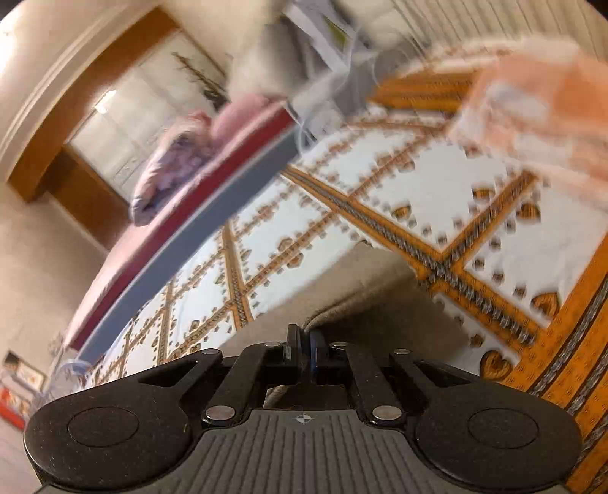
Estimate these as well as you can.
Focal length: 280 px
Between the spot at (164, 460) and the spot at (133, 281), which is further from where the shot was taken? Of the spot at (133, 281) and the spot at (164, 460), the one sitting further away is the spot at (133, 281).
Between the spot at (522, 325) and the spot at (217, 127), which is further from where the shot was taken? Seen from the camera, of the spot at (217, 127) and the spot at (522, 325) the further one is the spot at (217, 127).
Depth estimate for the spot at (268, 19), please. The distance between the camera and the spot at (268, 19) comes out to 88.8cm.
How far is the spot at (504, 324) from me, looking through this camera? Looking through the camera, the spot at (504, 324) is about 16.9cm away.
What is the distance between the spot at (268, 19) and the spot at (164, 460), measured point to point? A straight line from the spot at (268, 19) to the spot at (164, 460) would be 138.7cm long.
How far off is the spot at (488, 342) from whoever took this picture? In this image, the depth of the spot at (488, 342) is roughly 16.9cm.
